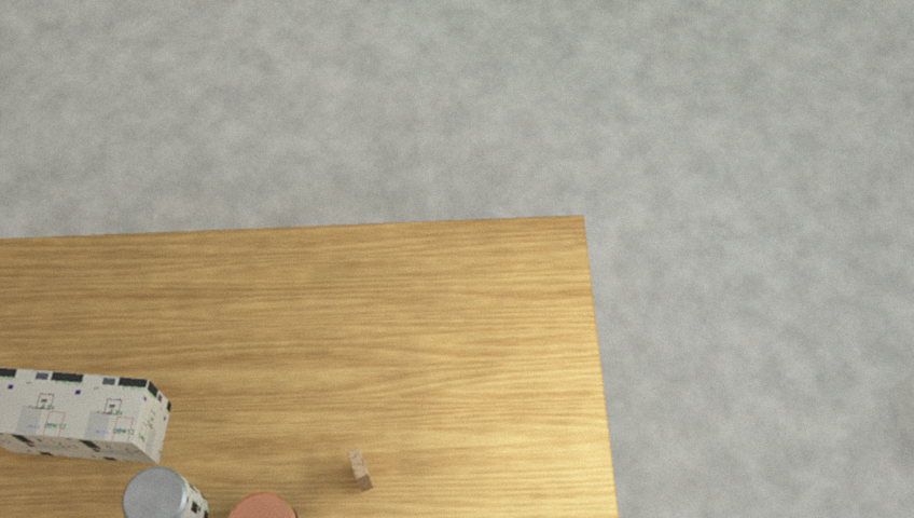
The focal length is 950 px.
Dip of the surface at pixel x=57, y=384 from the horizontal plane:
0 degrees
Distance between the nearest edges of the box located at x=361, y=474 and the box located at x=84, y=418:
0.246 meters
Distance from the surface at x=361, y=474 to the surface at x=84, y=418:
0.334 meters
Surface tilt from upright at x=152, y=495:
90 degrees
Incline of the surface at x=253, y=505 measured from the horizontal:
0 degrees
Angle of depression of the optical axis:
64 degrees
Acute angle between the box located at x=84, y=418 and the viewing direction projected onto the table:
85 degrees
